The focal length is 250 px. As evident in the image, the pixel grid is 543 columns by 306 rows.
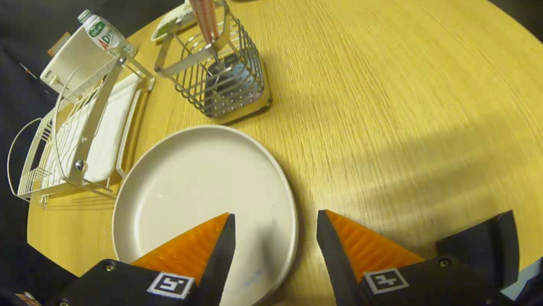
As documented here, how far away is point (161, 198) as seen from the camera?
23.9 cm

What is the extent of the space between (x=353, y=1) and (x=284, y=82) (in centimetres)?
19.0

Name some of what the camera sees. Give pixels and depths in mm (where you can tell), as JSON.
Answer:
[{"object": "bottle", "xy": [103, 35], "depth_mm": 413}, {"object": "dish rack", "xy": [76, 140]}, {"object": "plate", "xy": [202, 194], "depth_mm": 219}, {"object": "wire basket", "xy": [220, 76]}, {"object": "spoon", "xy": [204, 15], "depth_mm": 124}, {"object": "table", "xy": [429, 87], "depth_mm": 170}]

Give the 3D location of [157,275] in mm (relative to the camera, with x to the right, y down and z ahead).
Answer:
(-41, 53, 73)

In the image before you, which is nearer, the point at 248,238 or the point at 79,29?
the point at 248,238

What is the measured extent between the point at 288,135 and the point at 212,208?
0.098 metres

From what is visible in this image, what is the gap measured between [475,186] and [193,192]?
231 millimetres

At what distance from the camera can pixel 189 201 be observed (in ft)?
0.729

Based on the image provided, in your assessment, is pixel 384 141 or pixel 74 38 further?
pixel 74 38

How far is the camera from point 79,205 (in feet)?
1.048

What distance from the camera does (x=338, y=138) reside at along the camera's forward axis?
18.8 centimetres

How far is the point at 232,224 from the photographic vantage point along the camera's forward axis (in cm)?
14.2

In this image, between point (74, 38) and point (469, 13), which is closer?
point (469, 13)

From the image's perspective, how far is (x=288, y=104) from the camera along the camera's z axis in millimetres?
229

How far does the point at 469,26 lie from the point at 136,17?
0.922m

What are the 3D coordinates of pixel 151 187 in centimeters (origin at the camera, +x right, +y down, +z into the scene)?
(-13.3, 4.8, 25.2)

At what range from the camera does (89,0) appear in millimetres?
511

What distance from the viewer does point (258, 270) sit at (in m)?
0.164
